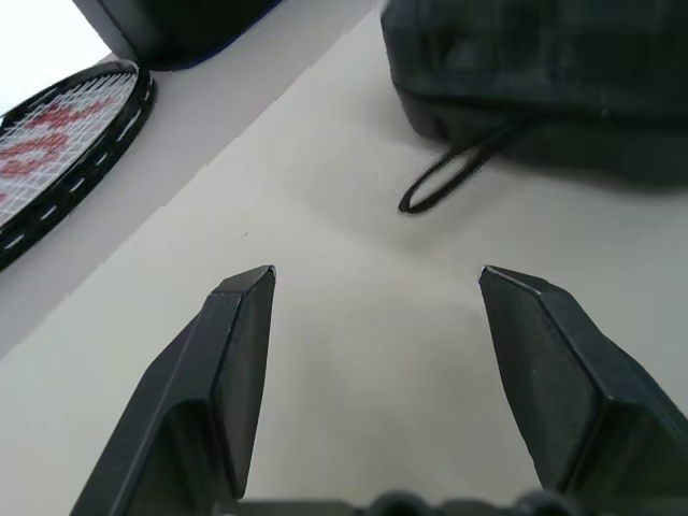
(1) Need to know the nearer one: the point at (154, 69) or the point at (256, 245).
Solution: The point at (256, 245), I think.
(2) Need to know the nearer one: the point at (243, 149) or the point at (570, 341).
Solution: The point at (570, 341), I think.
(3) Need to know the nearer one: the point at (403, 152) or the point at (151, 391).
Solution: The point at (151, 391), I think.
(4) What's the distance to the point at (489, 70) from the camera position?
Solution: About 5.8 inches from the camera.
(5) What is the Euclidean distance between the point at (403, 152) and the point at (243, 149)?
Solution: It's about 3.9 inches.
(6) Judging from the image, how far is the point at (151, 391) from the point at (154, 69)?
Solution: Roughly 16.4 inches in a straight line.
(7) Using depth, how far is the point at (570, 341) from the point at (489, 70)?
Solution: I'd say 4.5 inches.
